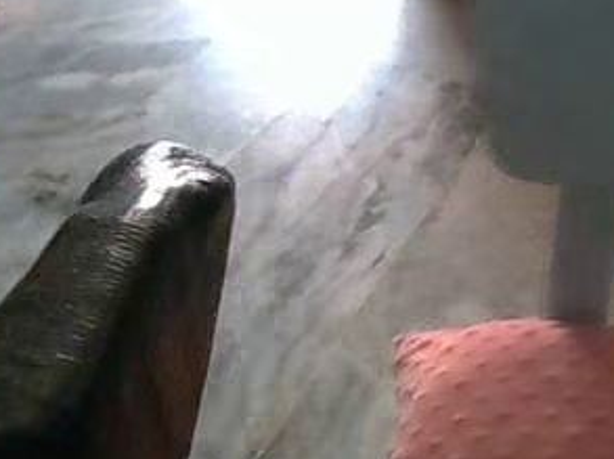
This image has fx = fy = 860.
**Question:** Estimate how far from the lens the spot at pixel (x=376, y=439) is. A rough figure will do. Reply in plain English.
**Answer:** About 950 mm.

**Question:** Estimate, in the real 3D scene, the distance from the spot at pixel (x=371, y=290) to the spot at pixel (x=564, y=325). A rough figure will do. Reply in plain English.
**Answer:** Just about 514 mm.

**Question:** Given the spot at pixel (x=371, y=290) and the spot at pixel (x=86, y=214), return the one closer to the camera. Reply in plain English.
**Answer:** It looks like the spot at pixel (x=86, y=214) is nearer.

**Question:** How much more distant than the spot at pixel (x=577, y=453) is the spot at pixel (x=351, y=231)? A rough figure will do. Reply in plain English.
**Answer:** 657 mm more distance.

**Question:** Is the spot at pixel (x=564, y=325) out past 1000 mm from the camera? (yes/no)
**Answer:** no

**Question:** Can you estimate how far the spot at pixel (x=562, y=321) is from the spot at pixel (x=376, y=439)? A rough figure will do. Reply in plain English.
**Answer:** Looks like 403 mm.

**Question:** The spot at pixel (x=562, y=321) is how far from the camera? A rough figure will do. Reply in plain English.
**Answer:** It's about 595 mm away.

